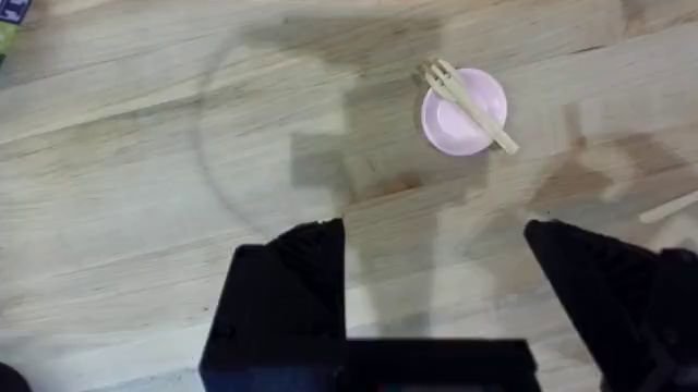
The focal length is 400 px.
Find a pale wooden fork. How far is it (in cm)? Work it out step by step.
Location: (442, 76)
Opposite edges: (429, 61), (493, 139)
Size in the image = √((493 - 429)² + (139 - 61)²) = 101 px
True size ≈ 9.4 cm
Distance from the camera = focal length × true size / size in the image = 400 × 9.4 / 101 = 37.2 cm
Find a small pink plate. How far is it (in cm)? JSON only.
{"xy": [456, 135], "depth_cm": 37.9}
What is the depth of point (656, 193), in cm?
40.5
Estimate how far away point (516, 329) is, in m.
0.441
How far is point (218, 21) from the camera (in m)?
0.352
